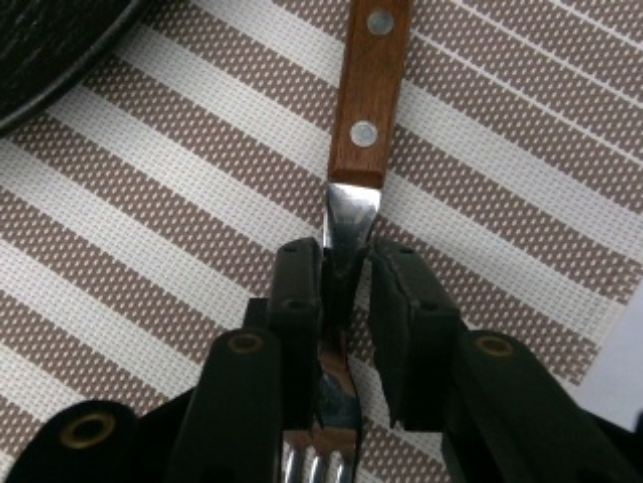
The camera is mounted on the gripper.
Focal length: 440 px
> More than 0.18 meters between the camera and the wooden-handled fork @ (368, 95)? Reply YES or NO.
NO
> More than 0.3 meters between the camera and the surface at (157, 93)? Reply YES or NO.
NO
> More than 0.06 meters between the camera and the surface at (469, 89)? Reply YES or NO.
YES
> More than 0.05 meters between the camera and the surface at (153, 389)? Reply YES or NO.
YES
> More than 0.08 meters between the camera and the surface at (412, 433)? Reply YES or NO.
YES
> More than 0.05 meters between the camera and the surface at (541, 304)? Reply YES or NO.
YES
